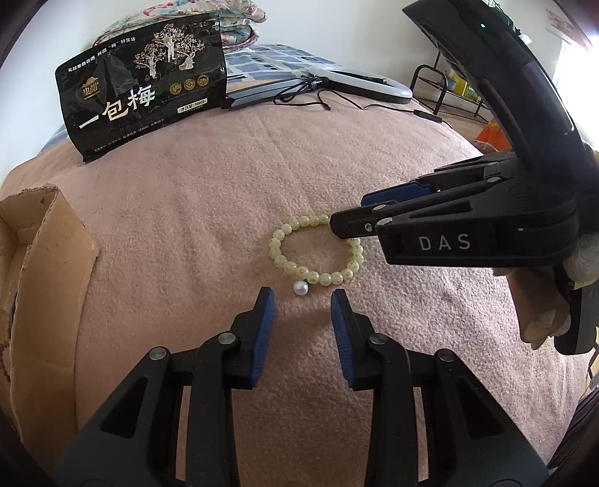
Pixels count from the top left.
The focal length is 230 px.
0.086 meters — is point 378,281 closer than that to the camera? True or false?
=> False
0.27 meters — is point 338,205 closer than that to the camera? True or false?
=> True
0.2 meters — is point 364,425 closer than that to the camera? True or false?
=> True
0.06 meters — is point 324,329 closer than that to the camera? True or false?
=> False
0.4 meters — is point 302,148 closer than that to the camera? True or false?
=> True
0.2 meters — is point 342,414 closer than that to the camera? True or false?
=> True
